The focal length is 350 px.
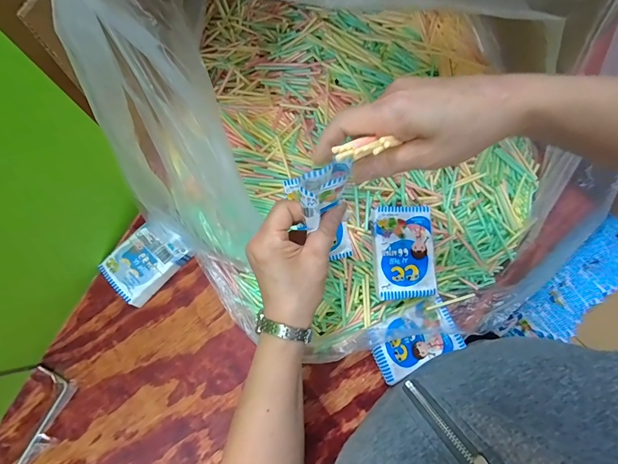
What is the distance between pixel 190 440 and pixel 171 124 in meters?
0.361

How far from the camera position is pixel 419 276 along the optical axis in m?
0.408

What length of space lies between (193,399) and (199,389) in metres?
0.013

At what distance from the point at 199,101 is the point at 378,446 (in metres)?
0.304

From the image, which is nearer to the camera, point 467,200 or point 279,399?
point 279,399

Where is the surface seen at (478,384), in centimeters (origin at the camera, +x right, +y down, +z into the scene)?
(11.5, 10.3, 23.7)

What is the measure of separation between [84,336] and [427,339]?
431 millimetres

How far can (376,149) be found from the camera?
22.9cm

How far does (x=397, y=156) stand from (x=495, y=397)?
17.2cm

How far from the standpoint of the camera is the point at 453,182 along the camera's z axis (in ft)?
1.452

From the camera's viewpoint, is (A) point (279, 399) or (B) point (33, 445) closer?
(A) point (279, 399)

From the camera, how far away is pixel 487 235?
45.1 centimetres

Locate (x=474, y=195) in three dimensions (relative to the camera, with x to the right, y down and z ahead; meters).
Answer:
(0.215, -0.048, 0.453)

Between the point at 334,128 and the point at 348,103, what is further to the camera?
the point at 348,103

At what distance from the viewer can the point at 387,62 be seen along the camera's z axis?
440 mm

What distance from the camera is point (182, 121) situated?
31.3 centimetres

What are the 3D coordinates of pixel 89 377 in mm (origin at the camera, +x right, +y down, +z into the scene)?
(-272, 181, 433)

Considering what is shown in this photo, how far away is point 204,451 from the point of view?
41.3 centimetres

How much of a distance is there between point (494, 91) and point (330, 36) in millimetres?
289

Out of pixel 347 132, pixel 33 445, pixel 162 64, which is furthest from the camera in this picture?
pixel 33 445

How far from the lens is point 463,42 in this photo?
0.444 metres

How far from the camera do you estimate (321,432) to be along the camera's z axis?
1.377ft

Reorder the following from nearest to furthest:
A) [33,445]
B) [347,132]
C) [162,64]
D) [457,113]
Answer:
[457,113]
[347,132]
[162,64]
[33,445]
